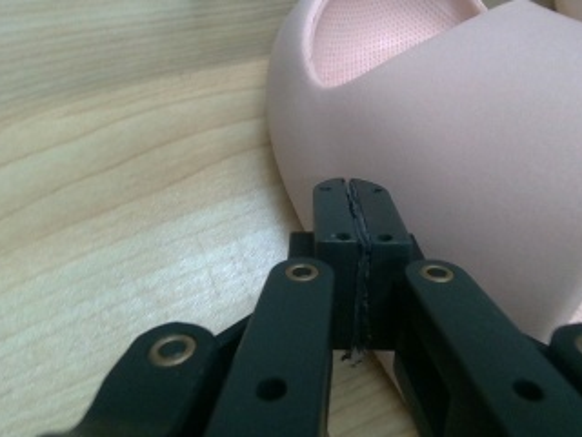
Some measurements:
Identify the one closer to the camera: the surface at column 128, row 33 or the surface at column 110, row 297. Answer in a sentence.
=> The surface at column 110, row 297 is nearer.
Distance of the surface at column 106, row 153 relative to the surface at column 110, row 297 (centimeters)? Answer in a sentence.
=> That's roughly 5.0 centimetres.
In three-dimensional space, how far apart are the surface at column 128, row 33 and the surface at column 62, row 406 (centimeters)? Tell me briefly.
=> Around 13.5 centimetres.
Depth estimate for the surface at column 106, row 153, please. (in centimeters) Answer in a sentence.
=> It's roughly 14.0 centimetres from the lens.
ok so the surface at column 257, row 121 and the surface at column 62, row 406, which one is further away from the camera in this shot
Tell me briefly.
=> Looks like the surface at column 257, row 121.
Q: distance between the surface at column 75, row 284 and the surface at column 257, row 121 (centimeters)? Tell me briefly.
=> Close to 8.4 centimetres.
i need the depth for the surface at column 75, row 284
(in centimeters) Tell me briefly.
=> 12.1 centimetres or so.
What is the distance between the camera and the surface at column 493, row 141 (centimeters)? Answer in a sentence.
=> Its depth is about 10.0 centimetres.
